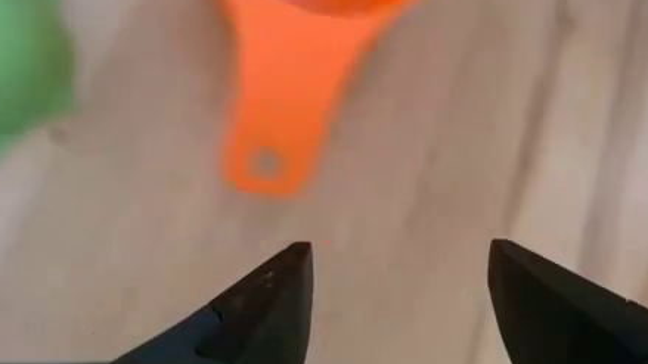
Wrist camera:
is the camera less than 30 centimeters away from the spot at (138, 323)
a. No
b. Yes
b. Yes
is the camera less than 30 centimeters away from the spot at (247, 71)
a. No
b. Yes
b. Yes
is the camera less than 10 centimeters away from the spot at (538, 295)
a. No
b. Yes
b. Yes
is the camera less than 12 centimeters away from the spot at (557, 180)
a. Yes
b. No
b. No
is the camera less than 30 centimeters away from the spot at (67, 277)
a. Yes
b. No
a. Yes
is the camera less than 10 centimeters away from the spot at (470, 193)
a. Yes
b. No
b. No
